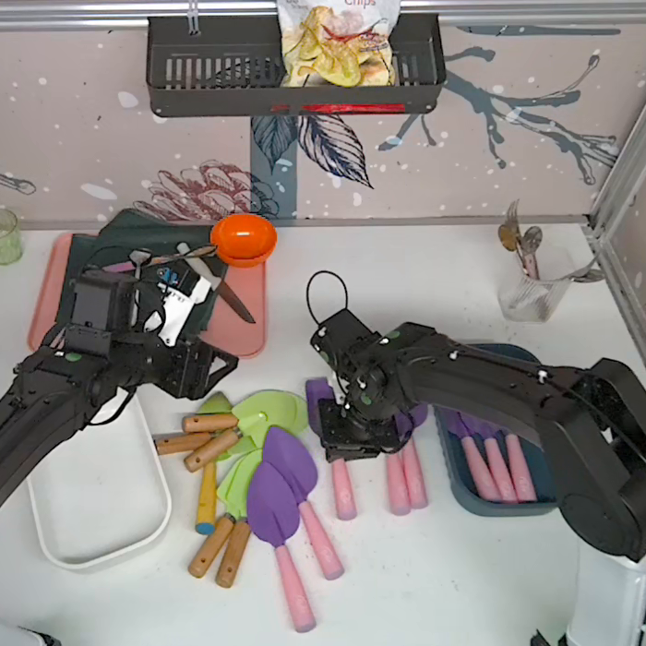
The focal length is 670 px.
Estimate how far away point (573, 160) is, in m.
1.212
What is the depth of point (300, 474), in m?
0.918
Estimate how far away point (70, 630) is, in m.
0.802
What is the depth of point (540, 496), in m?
0.888
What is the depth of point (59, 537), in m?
0.869
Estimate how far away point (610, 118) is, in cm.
114.4
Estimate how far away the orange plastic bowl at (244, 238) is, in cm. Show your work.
Opposite edges: (209, 238), (279, 238)
True span ≈ 11.9 cm
Apparent span = 279 - 209 = 70 px
Depth = focal length * true span / apparent span = 670 * 11.9 / 70 = 113.9 cm
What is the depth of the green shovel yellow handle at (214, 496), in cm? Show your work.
Opposite edges: (214, 461), (214, 532)
True span ≈ 9.5 cm
Apparent span = 532 - 461 = 71 px
Depth = focal length * true span / apparent span = 670 * 9.5 / 71 = 89.6 cm
